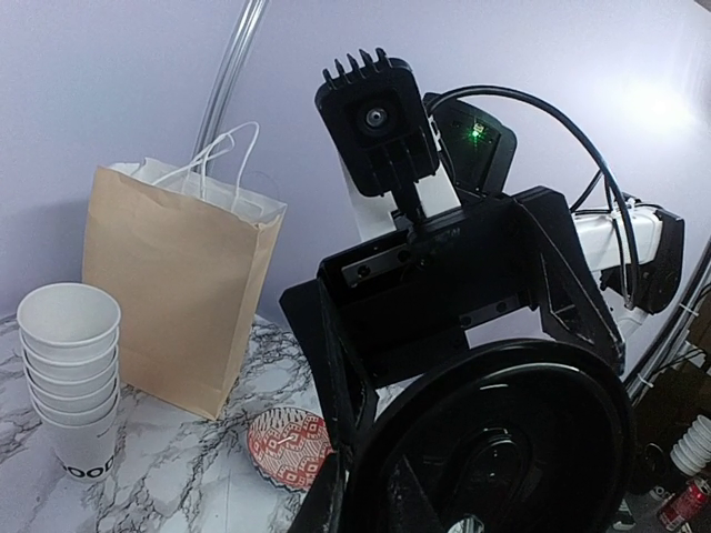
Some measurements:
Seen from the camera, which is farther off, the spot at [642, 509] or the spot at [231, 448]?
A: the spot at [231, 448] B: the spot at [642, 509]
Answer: B
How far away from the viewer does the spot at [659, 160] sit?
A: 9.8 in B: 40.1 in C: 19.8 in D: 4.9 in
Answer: C
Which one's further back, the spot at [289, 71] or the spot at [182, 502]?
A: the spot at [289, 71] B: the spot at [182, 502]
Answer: A
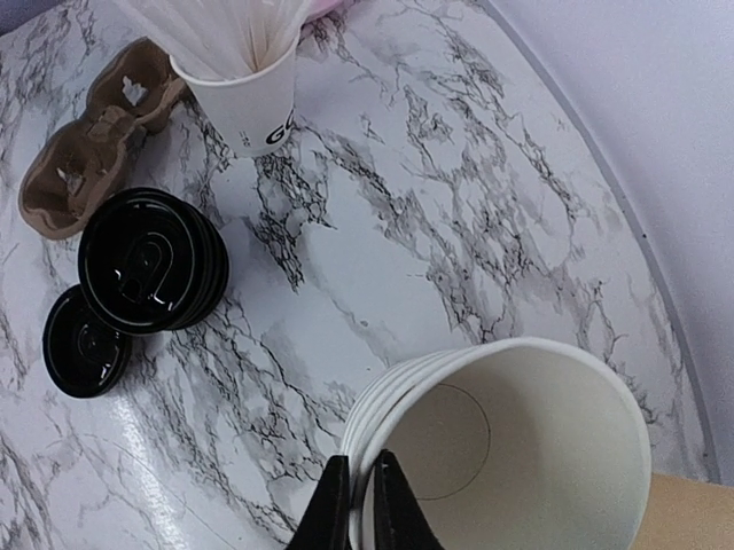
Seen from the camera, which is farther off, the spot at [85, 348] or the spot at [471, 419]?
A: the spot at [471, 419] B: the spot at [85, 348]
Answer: B
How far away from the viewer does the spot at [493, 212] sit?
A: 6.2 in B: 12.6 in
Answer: B
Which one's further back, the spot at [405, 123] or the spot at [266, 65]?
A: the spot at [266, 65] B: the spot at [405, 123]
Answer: B
